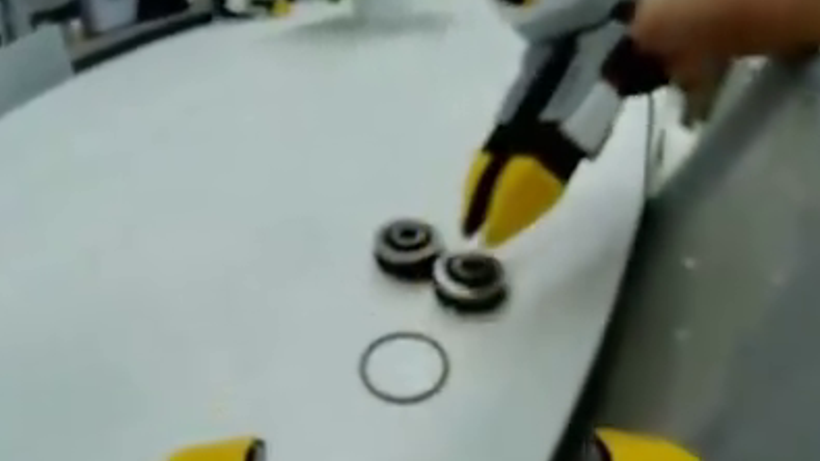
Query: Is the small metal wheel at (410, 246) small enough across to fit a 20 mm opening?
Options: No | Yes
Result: No
